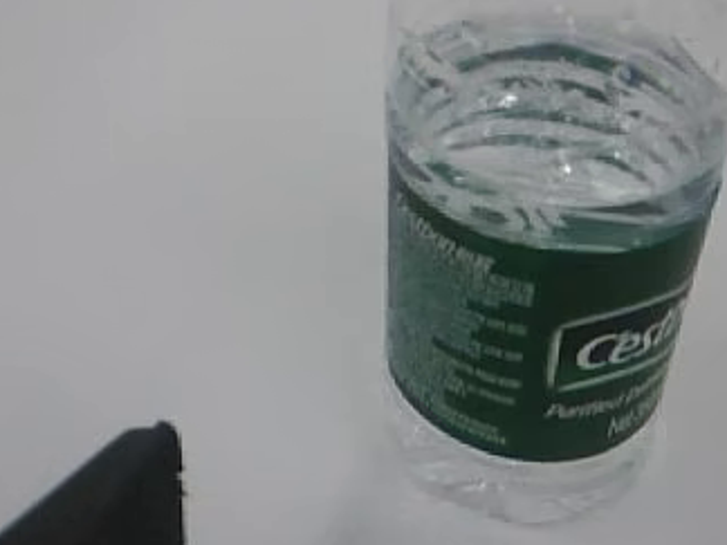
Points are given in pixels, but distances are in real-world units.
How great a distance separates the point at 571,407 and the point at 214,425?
8.9 cm

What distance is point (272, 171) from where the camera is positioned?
0.319m

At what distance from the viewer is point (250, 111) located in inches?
13.42

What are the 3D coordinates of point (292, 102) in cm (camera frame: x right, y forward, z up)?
(-2.2, 34.4, 5.3)

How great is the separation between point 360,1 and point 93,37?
0.298 ft

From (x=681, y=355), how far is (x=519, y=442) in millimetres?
77

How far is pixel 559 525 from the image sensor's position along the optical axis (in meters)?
0.230

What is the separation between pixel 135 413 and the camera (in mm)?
255

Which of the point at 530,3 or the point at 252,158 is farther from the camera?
the point at 530,3

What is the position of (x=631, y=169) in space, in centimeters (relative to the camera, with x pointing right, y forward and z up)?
(4.3, 17.1, 1.6)

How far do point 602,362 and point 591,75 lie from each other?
0.054 metres

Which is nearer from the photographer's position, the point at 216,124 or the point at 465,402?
the point at 465,402

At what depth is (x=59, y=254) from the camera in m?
0.294

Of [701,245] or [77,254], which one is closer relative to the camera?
[701,245]

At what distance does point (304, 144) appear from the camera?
0.328 m

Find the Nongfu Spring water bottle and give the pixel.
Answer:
(559, 162)

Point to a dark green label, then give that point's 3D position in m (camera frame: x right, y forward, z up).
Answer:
(541, 326), at (0.031, 0.187, -0.009)

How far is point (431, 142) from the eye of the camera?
17.8 cm

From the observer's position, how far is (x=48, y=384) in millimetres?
262
